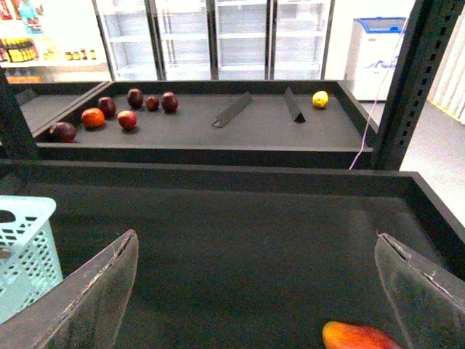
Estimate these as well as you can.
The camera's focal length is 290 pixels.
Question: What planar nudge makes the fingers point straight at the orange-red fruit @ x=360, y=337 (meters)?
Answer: right 0.183 meters and down 0.353 meters

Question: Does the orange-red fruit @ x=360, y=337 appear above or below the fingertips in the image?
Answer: below

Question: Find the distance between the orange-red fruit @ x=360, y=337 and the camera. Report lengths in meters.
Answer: approx. 0.431 meters

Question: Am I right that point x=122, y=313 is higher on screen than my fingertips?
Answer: no

